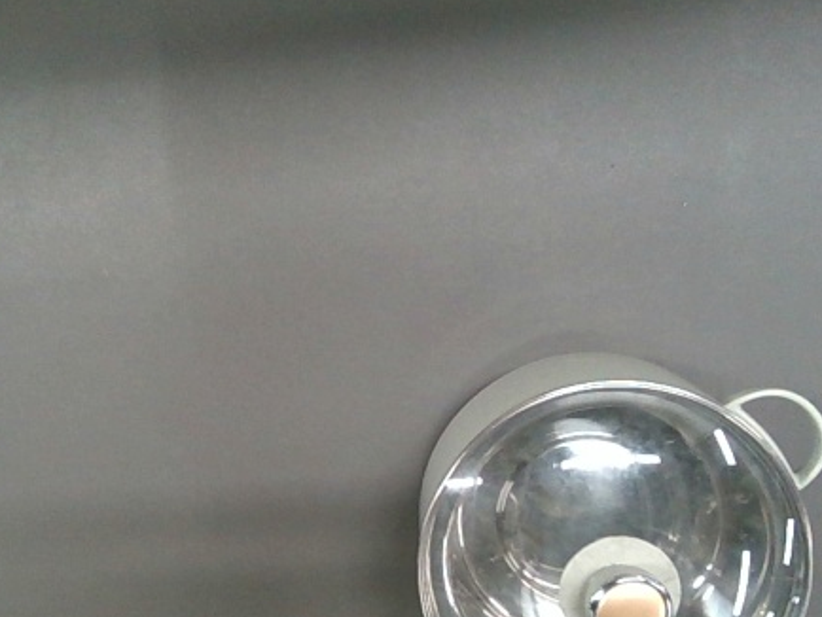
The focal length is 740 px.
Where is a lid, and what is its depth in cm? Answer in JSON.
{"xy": [542, 542], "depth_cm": 56.2}
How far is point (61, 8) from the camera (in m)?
0.567
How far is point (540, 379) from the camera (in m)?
0.488
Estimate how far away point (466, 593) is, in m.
0.507
